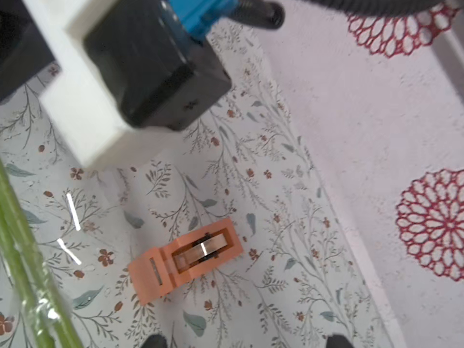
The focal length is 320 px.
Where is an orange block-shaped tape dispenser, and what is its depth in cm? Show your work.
Pixel: (175, 263)
Edge pixels: (133, 284), (235, 231)
Apparent span = sqrt((235 - 133)^2 + (284 - 231)^2) = 115 px
Real span ≈ 12.4 cm
Depth = focal length * real span / apparent span = 320 * 12.4 / 115 = 34.5 cm
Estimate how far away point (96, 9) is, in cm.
8.9
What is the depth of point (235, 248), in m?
0.38
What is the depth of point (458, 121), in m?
0.51
